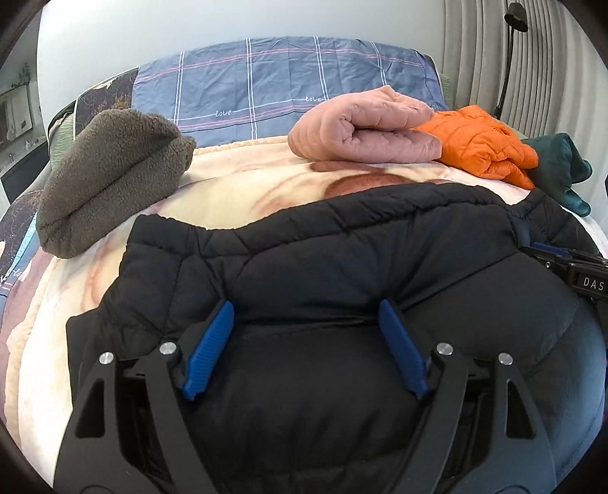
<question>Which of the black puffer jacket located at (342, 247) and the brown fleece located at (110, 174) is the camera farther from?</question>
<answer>brown fleece</answer>
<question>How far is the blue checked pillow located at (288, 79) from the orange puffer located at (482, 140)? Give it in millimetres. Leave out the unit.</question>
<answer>791</answer>
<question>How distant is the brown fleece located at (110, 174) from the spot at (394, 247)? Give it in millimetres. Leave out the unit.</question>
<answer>323</answer>
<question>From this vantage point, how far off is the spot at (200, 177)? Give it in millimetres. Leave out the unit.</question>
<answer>485</answer>
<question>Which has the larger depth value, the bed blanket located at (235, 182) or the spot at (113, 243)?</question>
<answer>bed blanket located at (235, 182)</answer>
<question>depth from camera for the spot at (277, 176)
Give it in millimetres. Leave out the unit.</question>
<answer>301</answer>
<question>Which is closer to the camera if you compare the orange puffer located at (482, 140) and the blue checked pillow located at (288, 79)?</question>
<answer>orange puffer</answer>
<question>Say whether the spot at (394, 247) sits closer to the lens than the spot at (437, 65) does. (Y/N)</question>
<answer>Y.</answer>
